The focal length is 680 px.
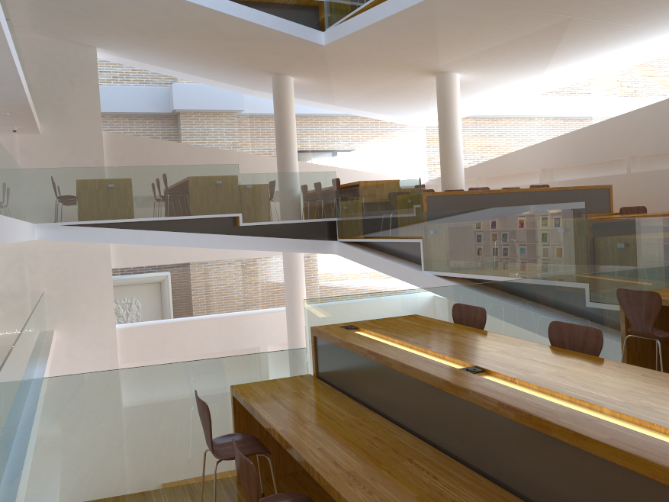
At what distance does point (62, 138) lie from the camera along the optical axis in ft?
44.9

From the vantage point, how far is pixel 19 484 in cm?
397

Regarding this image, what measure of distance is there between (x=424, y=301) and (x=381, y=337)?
33.8 inches

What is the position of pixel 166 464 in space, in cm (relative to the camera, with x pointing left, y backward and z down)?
(103, -420, 131)

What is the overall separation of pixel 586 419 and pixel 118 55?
14004 millimetres

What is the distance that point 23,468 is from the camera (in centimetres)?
398

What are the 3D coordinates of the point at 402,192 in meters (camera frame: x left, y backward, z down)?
(-0.93, -9.20, -0.80)

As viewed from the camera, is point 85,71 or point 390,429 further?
point 85,71

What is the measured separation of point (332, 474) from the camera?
263cm

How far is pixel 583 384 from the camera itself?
8.26 ft

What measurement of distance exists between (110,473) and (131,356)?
1069cm

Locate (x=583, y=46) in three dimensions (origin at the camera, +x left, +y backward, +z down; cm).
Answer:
(-374, -1004, -308)

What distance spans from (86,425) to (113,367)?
10.6 metres

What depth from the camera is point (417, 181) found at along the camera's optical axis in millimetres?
8831

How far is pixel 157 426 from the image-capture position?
164 inches

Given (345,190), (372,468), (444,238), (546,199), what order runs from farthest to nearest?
(345,190)
(546,199)
(444,238)
(372,468)

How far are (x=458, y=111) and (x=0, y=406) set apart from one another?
9.84m

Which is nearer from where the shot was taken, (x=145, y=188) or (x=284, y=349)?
(x=145, y=188)

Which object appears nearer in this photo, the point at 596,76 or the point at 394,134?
the point at 596,76

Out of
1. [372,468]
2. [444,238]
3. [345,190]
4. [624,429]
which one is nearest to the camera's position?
[624,429]

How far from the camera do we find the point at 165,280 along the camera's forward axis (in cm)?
1480

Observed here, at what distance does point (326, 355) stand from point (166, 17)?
8766 mm

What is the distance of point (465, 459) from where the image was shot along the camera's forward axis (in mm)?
2647
